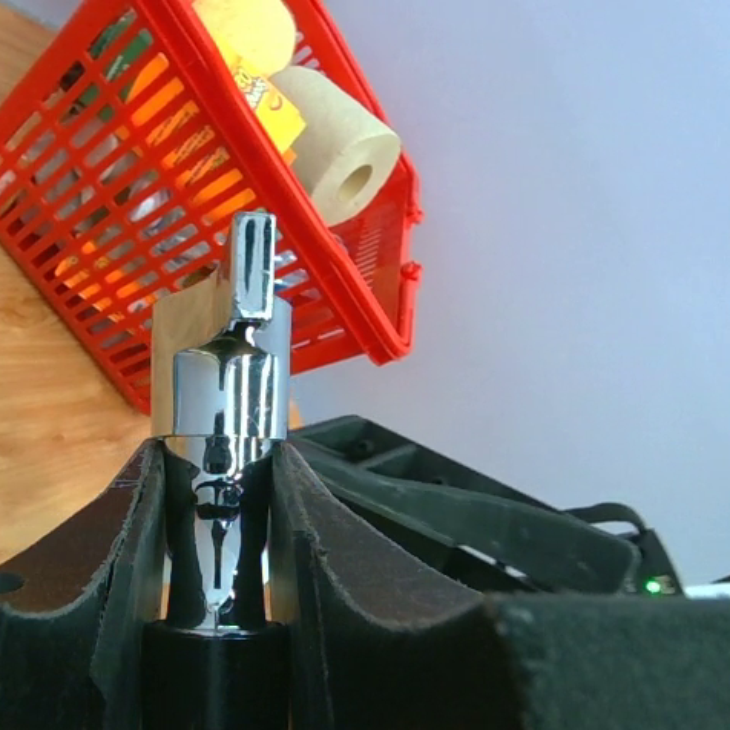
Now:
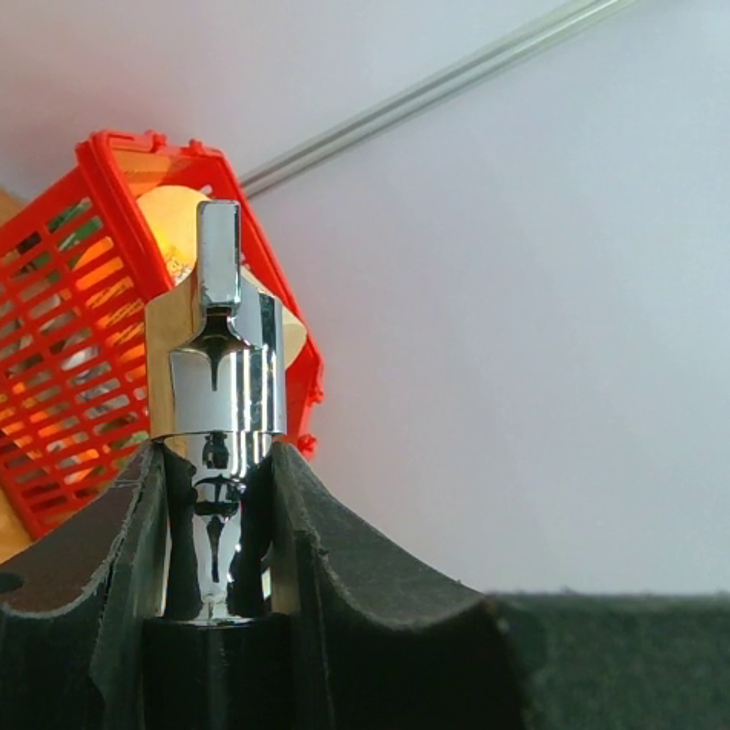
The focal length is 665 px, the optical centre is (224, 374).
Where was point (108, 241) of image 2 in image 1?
[162, 59]
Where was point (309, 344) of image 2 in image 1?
[402, 158]
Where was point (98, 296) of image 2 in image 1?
[160, 130]
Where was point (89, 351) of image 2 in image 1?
[158, 197]
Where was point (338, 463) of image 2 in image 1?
[439, 289]
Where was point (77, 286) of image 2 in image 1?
[133, 120]
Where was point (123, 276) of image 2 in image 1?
[185, 101]
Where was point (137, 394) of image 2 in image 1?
[216, 241]
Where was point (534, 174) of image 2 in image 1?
out of view
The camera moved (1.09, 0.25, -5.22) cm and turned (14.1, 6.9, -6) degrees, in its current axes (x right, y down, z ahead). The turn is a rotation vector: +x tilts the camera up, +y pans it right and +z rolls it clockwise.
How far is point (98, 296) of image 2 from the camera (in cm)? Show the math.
Same point in image 1: (160, 130)
Lens distortion: small
With the camera's turn undone = (160, 130) rotated by (-14.1, -6.9, 6) degrees = (100, 292)
Disparity in y = 292 - 296 = -4 px, too small to triangulate
Depth by eye ≈ 49.4 cm
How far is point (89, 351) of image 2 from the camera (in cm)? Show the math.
Same point in image 1: (158, 197)
Lens distortion: small
With the camera's turn undone = (158, 197) rotated by (-14.1, -6.9, 6) degrees = (90, 353)
Disparity in y = 353 - 351 = 2 px, too small to triangulate
Depth by eye ≈ 51.1 cm
